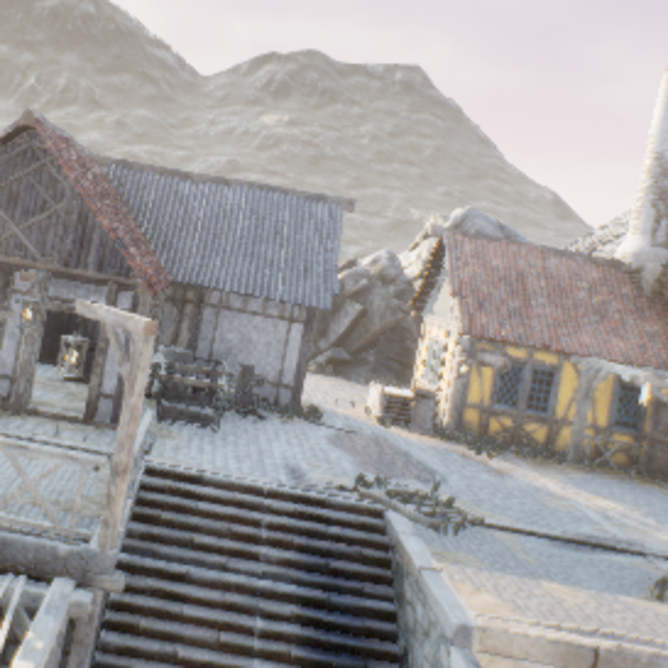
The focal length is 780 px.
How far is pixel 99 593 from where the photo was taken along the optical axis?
10.2m

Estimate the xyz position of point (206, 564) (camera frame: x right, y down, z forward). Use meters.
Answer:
(-2.15, 3.65, 13.18)

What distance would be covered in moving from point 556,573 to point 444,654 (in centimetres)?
329

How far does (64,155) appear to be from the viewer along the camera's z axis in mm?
14694

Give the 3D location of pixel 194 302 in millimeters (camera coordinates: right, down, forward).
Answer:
(-3879, -915, 21141)

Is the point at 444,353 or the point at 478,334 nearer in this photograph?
the point at 478,334

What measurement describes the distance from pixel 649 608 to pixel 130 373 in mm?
8560

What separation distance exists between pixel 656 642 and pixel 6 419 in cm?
1123

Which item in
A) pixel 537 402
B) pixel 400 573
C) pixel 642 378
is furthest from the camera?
pixel 537 402

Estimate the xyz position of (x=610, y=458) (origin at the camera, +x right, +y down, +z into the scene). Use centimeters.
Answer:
(726, 317, 2345)

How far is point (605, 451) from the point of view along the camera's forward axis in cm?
2343

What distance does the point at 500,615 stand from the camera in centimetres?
1147

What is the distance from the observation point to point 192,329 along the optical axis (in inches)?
836

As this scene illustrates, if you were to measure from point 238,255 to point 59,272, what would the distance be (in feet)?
21.4

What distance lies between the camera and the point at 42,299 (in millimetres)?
15267

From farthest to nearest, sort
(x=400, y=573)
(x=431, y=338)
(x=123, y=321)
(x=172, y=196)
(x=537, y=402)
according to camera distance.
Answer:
(x=431, y=338) > (x=537, y=402) > (x=172, y=196) > (x=400, y=573) > (x=123, y=321)

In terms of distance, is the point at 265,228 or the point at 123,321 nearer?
the point at 123,321

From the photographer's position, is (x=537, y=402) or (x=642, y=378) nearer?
(x=642, y=378)

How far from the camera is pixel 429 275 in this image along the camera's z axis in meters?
25.7

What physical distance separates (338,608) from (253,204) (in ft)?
40.0

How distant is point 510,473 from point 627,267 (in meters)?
8.56

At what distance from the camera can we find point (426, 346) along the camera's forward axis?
84.3ft

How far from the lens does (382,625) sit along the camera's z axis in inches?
523
